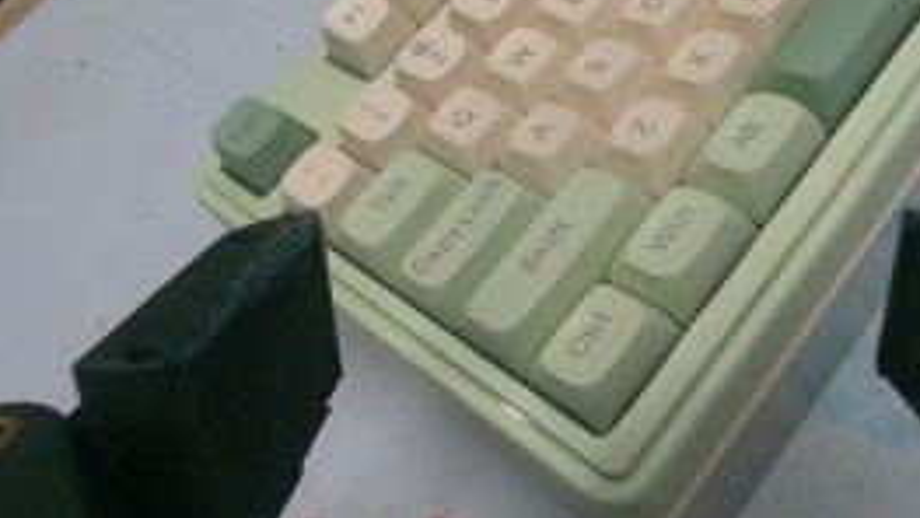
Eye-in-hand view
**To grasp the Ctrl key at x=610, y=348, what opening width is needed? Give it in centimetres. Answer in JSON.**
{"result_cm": 2.2}

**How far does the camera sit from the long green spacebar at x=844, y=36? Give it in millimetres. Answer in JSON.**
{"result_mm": 141}

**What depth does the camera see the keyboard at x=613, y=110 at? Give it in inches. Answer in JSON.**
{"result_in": 6.0}

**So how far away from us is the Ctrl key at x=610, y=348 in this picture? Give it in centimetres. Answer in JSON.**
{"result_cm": 12.5}

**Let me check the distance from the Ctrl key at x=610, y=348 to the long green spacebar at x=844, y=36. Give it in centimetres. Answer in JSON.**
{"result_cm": 7.4}

